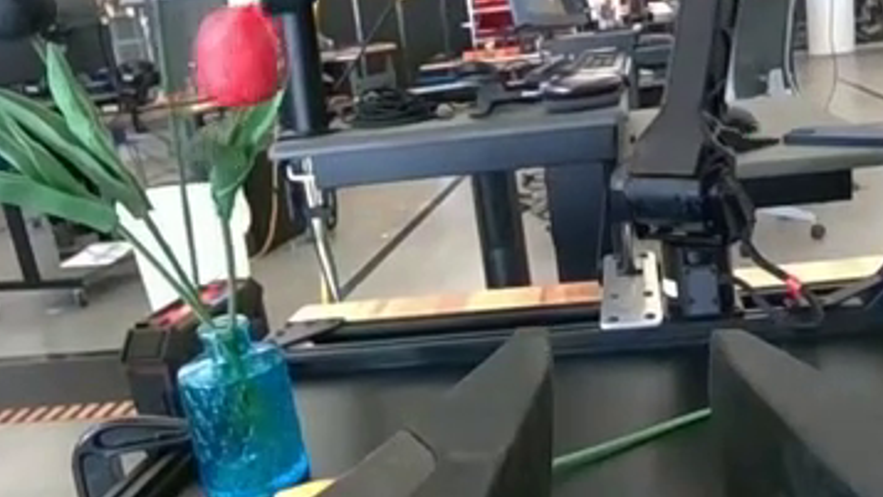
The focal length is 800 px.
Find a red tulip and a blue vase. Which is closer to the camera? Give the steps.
Red tulip: at (238, 38), depth ≈ 35.9 cm
Blue vase: at (238, 399), depth ≈ 46.9 cm
Comparison: 35.9 < 46.9
Closer to the camera: red tulip
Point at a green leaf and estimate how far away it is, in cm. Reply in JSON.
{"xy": [6, 189], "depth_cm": 40.0}
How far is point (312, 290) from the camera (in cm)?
335.7
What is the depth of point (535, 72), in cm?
115.1
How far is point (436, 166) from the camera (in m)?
0.99
